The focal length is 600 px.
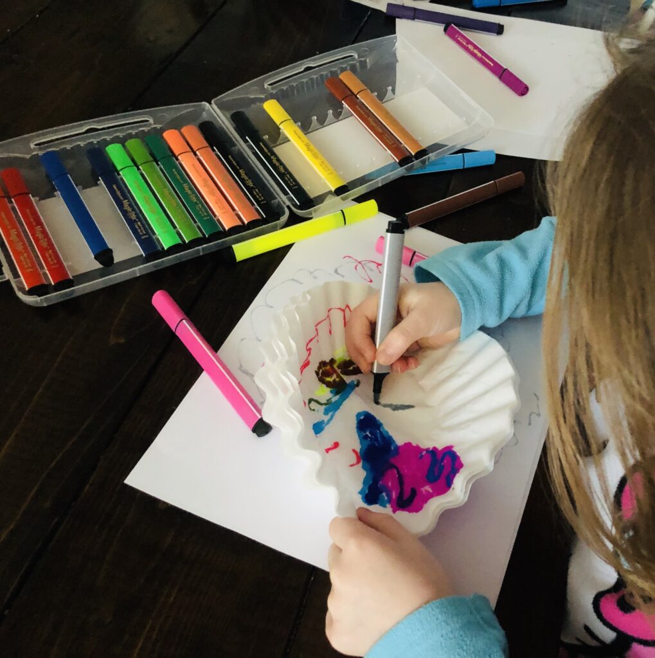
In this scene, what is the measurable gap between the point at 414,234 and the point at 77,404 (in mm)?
315

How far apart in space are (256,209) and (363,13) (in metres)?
0.39

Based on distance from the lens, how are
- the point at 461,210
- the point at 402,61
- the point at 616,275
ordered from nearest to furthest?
the point at 616,275 < the point at 461,210 < the point at 402,61

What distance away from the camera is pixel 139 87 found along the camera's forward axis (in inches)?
25.7

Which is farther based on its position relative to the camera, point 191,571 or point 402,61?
point 402,61

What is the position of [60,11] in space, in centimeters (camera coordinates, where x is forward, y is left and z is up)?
(73, 33, 39)

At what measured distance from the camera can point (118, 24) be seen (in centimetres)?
72

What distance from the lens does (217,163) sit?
1.79 ft

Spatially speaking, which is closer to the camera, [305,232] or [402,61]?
[305,232]

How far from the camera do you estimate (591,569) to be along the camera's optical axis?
1.41ft

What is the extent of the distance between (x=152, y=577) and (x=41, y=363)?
7.3 inches

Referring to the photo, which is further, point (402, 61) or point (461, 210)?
point (402, 61)

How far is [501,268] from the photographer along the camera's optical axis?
0.48m

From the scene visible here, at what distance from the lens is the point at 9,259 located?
48cm

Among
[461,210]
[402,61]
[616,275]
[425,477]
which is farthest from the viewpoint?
[402,61]

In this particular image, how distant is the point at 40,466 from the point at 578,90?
652 mm

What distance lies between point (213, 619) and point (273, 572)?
0.04 m

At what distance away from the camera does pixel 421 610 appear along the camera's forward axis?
0.34m

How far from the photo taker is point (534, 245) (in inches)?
19.4

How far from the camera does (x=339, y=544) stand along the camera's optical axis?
0.36m

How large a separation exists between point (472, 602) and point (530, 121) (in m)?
0.50

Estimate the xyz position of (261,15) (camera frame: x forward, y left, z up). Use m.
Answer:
(0.75, 0.08, 0.39)

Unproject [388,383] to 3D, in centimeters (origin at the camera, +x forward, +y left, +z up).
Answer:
(46, -5, -4)
